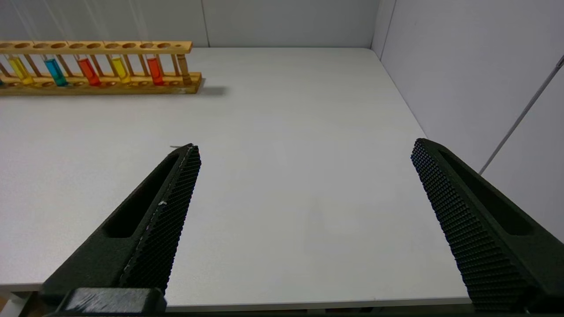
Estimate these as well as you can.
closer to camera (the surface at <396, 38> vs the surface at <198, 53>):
The surface at <396, 38>.
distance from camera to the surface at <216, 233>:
29.0 cm.
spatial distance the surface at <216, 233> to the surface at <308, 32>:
64.8 cm.
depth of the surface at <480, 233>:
8.0 cm.
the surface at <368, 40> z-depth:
79.3 cm.
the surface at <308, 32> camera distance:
76.6 cm.
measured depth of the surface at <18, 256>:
23.6 cm.
